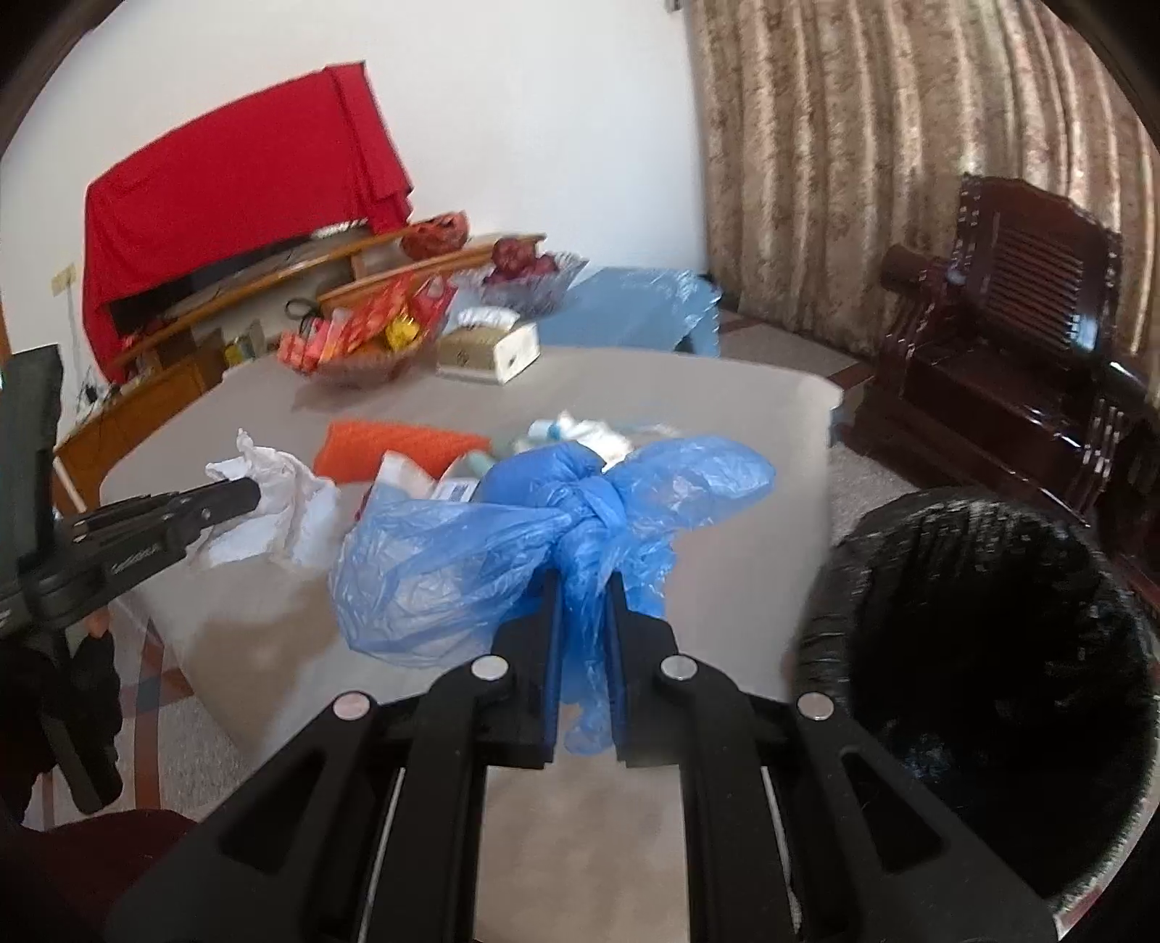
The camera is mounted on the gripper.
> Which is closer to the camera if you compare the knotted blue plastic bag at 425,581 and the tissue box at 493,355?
That's the knotted blue plastic bag.
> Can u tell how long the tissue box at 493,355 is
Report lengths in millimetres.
Roughly 142 millimetres at its longest.
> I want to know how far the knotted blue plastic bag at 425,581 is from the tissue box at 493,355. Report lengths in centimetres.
Roughly 45.3 centimetres in a straight line.
